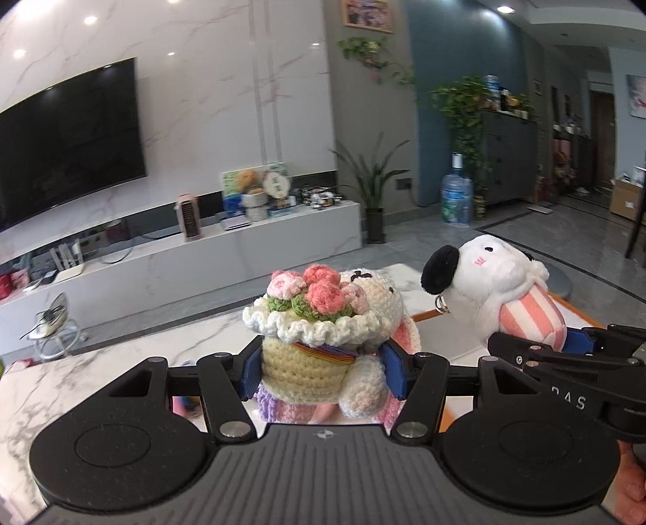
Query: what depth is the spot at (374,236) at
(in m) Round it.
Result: 2.05 metres.
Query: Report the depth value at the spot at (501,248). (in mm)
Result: 183 millimetres.
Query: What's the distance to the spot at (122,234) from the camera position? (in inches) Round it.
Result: 59 inches.
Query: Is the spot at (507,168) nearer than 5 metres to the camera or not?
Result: Yes.
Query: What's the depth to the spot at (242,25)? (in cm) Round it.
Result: 134 centimetres.
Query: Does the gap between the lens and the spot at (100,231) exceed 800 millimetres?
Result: Yes.
